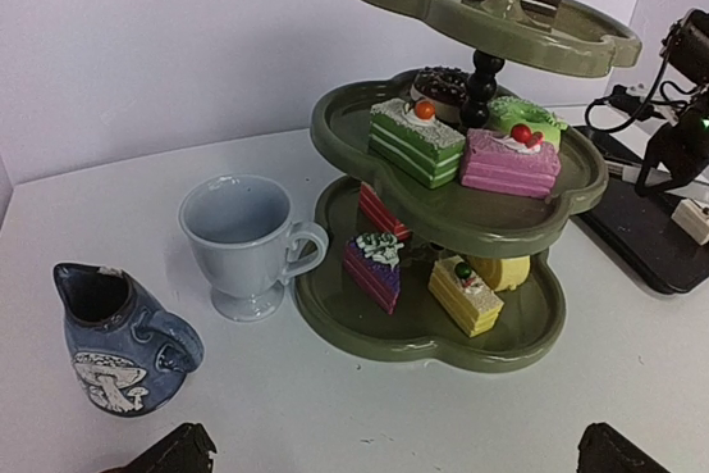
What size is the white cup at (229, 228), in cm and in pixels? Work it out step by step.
Real span ≈ 10.3 cm
Opposite edges: (191, 190), (285, 284)
Apparent span = √((285 − 191)² + (284 − 190)²) = 133 px
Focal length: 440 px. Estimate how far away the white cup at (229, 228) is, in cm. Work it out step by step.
Distance from the camera = focal length × real span / apparent span = 440 × 10.3 / 133 = 34.1 cm
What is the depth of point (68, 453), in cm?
22.1
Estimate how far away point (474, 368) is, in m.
0.334
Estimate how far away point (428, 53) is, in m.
0.625
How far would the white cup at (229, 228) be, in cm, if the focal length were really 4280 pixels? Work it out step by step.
Distance from the camera = focal length × real span / apparent span = 4280 × 10.3 / 133 = 331.5 cm
